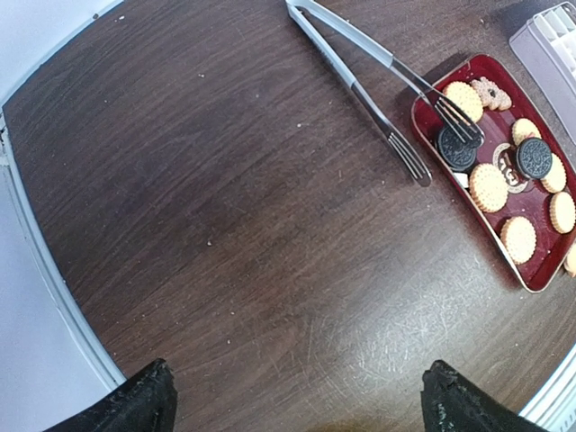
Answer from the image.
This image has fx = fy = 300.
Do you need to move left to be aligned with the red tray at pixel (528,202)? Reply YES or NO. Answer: NO
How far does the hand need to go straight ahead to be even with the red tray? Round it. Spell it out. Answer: nineteen centimetres
